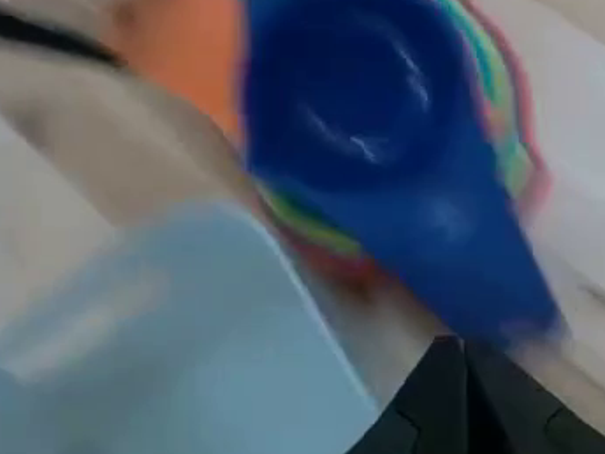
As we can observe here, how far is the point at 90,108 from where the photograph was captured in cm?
27.3

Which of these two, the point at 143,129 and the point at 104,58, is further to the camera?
the point at 143,129

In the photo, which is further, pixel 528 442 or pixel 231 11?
pixel 231 11

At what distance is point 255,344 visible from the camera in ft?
0.728

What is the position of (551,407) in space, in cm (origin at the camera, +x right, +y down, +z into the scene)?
(3.3, 2.4, 7.1)

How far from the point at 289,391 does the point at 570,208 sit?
0.122 metres

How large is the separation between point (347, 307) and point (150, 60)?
0.346ft

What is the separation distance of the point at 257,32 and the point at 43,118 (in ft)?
0.498

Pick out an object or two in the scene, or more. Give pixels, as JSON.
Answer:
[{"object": "dark blue cup", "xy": [377, 122]}]

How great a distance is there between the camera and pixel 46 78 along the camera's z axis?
0.932ft

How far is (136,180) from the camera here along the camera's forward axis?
0.259 m

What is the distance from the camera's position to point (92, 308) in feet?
0.820

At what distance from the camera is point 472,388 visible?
0.081 m

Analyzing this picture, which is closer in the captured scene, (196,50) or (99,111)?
(196,50)

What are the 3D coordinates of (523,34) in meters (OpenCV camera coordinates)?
(0.083, -0.073, 0.211)

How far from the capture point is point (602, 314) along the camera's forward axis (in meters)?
0.185

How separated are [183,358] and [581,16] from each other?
0.198 m

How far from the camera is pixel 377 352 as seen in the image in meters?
0.211
